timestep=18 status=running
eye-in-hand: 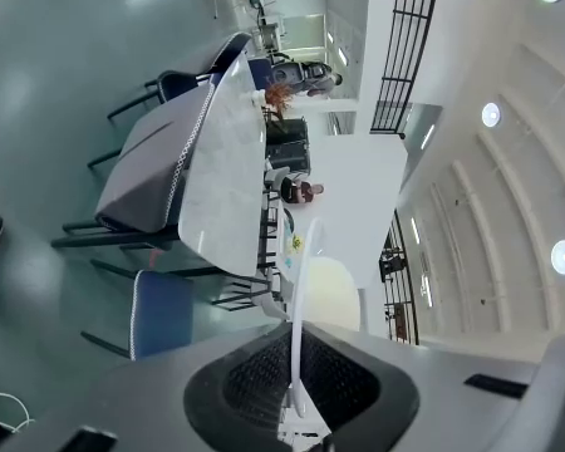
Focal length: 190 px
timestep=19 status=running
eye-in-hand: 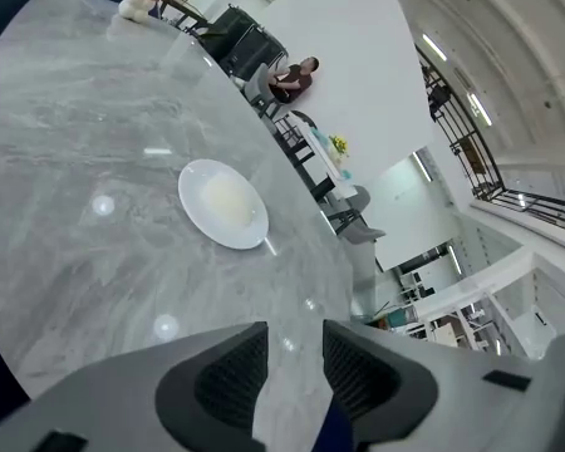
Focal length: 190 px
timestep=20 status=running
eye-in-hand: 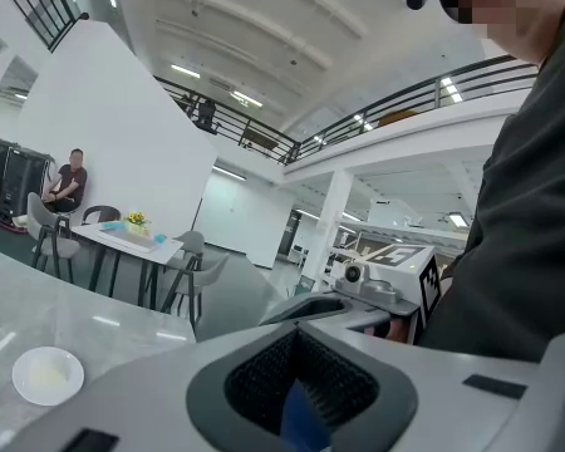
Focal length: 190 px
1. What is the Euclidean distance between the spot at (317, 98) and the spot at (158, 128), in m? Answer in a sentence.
A string stretched from the spot at (317, 98) to the spot at (158, 128) would measure 4.32 m.
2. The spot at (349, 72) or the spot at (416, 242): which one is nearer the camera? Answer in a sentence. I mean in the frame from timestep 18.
Comparing the spot at (349, 72) with the spot at (416, 242), the nearer to the camera is the spot at (349, 72).
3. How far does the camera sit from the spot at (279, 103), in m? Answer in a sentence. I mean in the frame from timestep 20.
The camera is separated from the spot at (279, 103) by 6.38 m.
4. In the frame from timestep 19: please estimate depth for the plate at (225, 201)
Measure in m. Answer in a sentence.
The distance between the camera and the plate at (225, 201) comes out to 0.28 m.
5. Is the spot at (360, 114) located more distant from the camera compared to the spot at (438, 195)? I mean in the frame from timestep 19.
Nope
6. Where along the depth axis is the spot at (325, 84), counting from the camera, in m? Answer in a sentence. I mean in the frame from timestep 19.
The range from the camera to the spot at (325, 84) is 2.57 m.
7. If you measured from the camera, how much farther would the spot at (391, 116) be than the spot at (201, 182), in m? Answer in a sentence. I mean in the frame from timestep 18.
The range offset of the spot at (391, 116) beyond the spot at (201, 182) is 3.74 m.
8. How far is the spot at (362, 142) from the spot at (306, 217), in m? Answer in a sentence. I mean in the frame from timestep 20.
The 3D distance between the spot at (362, 142) and the spot at (306, 217) comes to 4.76 m.
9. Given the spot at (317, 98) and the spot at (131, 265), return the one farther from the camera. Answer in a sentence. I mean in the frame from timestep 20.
Of the spot at (317, 98) and the spot at (131, 265), the more remote from the camera is the spot at (317, 98).
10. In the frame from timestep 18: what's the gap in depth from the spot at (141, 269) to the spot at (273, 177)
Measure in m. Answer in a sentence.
Behind the spot at (141, 269), at a greater camera distance, sits the spot at (273, 177), by 1.18 m.
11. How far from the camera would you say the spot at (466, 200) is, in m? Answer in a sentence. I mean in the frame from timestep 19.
The range from the camera to the spot at (466, 200) is 3.19 m.
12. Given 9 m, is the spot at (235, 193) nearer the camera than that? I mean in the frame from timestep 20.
Yep
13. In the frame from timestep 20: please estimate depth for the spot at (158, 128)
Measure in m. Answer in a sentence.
The spot at (158, 128) is at a depth of 2.57 m.
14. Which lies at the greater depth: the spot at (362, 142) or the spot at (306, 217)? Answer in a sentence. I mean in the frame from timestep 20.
Of the two, the spot at (362, 142) and the spot at (306, 217), the farther is the spot at (306, 217).
